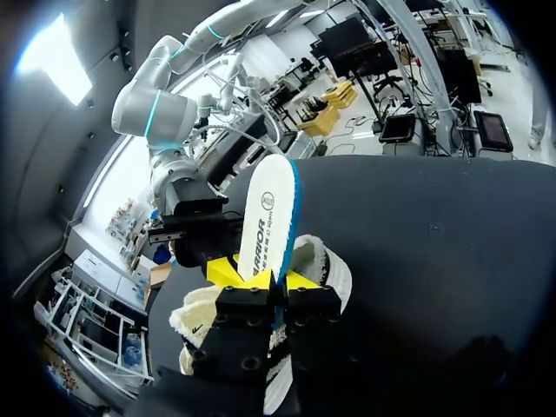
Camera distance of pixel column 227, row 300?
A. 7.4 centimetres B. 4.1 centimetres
A
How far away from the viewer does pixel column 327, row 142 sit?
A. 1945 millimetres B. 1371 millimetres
A
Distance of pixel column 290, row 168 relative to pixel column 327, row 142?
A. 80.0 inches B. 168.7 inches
A
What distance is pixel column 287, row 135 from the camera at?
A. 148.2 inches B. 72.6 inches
B
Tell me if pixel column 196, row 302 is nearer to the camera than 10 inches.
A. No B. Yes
B
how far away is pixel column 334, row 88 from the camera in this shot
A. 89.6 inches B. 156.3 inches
A
